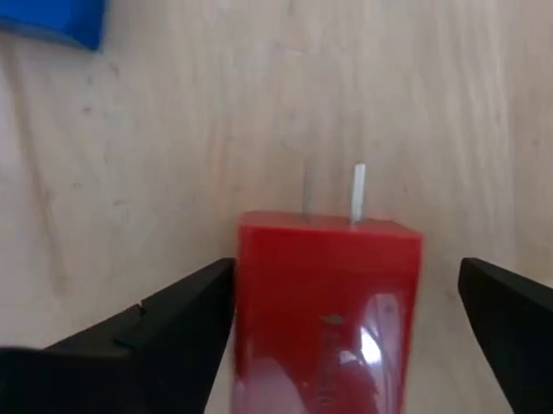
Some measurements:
If I'm looking through this camera, how far away is the red block at column 326, row 305, in inches?
Answer: 3.3 inches.
Pixel column 409, row 153: more than 2 inches from the lens or not? Answer yes or no.
Answer: Yes.
Along the viewing direction, how far away is pixel column 165, row 27, in inches?
Answer: 4.2 inches.
What's the depth to pixel column 336, row 227, in inches?
Answer: 3.4 inches.
